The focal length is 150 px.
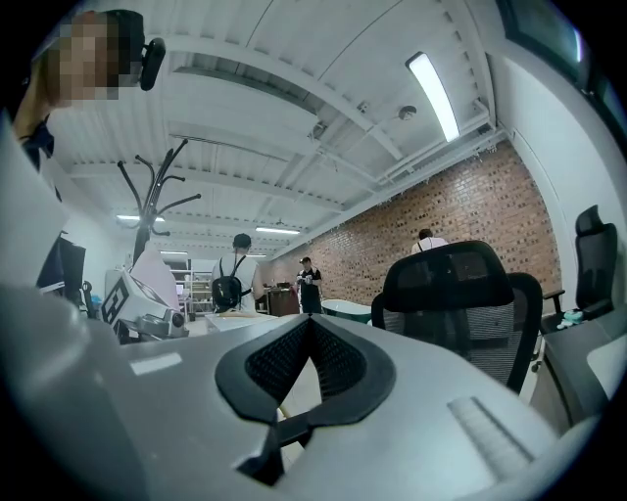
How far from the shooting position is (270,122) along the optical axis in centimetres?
114.5

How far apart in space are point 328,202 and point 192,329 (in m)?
4.77

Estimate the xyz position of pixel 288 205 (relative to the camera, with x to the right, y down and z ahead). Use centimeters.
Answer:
(-56.8, -90.2, 336.1)

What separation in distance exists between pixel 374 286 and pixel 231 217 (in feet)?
12.27

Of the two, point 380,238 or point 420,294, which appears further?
point 380,238

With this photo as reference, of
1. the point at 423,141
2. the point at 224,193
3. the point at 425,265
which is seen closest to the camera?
the point at 425,265

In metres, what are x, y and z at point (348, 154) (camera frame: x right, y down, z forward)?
(0.527, -1.348, 1.969)

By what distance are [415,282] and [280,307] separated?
5.973ft

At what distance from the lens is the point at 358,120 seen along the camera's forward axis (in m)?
1.31

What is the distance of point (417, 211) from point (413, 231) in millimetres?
330

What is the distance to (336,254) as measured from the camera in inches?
143.14

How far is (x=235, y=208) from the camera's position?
3.17 metres

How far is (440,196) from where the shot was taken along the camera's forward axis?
1.78 metres

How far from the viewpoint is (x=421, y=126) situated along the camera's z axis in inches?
55.11

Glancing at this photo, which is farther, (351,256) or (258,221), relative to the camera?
(258,221)

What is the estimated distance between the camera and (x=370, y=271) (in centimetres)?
280.1

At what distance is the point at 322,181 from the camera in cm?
264.7

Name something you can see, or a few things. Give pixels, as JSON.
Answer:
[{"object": "coat rack", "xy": [149, 202]}]
